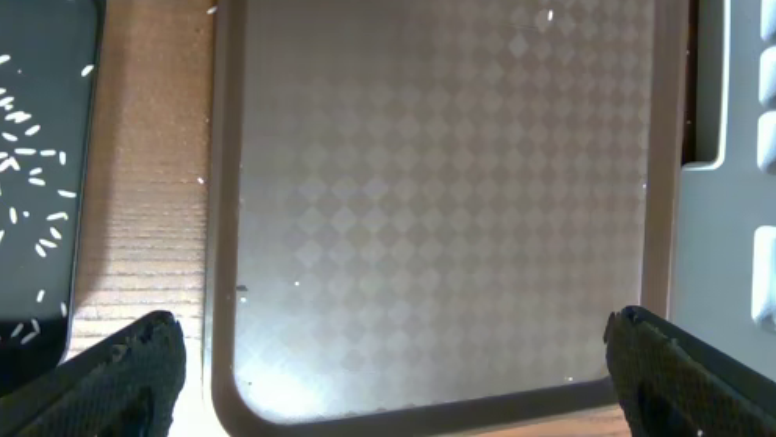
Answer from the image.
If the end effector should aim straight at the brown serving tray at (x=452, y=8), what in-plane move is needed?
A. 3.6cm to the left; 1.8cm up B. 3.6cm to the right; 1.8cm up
B. 3.6cm to the right; 1.8cm up

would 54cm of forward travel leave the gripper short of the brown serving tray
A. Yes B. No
B. No

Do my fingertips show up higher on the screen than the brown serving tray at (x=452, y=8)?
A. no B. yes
A. no

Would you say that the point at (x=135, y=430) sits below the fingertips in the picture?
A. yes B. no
A. yes

